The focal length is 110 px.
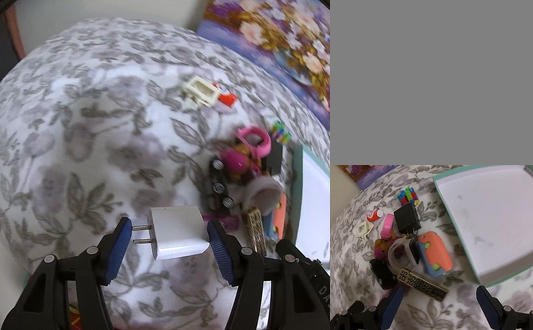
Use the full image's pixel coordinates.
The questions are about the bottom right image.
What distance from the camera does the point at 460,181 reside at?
0.20m

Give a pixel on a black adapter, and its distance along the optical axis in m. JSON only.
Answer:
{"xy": [406, 219], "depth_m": 0.187}

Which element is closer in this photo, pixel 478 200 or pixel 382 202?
pixel 478 200

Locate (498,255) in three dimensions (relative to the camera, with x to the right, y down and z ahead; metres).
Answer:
(0.100, 0.010, 0.139)

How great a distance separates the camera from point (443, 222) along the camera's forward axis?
0.19 meters

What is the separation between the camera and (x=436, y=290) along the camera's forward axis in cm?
14.6

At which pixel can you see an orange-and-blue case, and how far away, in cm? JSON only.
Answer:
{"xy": [436, 255], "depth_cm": 15.3}

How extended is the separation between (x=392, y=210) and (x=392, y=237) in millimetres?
104

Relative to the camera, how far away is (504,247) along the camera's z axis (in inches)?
5.42

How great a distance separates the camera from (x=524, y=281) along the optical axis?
11.2 centimetres

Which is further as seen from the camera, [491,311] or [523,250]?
[523,250]

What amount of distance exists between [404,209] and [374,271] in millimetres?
129

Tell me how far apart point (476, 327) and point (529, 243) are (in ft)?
0.53

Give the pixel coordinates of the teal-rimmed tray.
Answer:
(453, 217)

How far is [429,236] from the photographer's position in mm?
165

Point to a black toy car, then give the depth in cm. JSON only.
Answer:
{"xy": [382, 275], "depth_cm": 17.4}

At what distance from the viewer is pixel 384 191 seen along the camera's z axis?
0.28 metres

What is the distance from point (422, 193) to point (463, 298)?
0.23m

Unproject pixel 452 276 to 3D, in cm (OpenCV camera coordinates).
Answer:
(3.1, 4.3, 15.6)

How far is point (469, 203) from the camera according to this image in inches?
7.09

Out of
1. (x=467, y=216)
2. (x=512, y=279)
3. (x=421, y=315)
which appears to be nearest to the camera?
(x=512, y=279)

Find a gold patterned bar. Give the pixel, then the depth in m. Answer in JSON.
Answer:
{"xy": [421, 284], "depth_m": 0.150}
